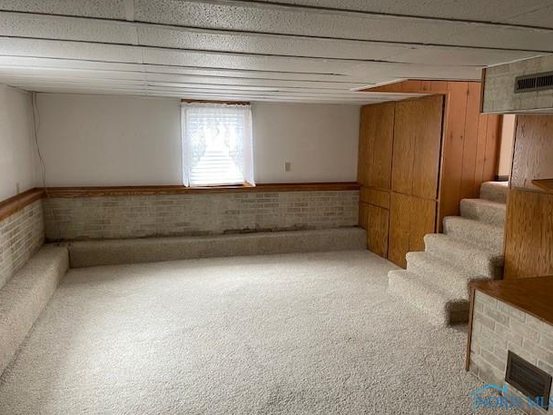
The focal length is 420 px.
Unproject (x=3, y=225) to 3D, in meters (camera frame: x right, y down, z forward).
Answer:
(-2.36, 0.16, 3.59)

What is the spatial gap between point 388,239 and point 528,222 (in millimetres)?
2318

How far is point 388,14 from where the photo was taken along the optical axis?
1616mm

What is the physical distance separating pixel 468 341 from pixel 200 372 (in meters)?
1.77

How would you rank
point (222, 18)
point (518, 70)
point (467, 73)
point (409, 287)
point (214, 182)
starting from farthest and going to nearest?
point (214, 182) → point (409, 287) → point (467, 73) → point (518, 70) → point (222, 18)

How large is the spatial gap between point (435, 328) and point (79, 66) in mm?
3315

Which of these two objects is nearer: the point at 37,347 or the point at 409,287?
the point at 37,347

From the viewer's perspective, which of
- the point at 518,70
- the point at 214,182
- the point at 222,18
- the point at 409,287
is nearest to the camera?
the point at 222,18

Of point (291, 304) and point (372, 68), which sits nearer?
point (372, 68)

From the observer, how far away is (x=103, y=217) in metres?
5.21

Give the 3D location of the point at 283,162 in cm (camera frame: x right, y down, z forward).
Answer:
(10, -64, 586)

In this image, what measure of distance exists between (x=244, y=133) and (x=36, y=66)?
9.90 ft

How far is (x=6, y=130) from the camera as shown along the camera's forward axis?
4.03 metres

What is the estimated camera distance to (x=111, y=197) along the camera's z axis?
5.21 m

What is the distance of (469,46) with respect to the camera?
215 centimetres

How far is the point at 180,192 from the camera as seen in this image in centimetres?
541

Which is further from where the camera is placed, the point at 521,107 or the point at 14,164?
the point at 14,164

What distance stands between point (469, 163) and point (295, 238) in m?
2.39

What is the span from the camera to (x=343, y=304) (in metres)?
3.89

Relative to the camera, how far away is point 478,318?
8.72 feet

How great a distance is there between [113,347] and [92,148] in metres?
2.94

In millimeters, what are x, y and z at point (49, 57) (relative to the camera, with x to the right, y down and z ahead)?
(-1377, -909, 2530)

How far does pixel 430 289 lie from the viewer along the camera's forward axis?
3.67 meters
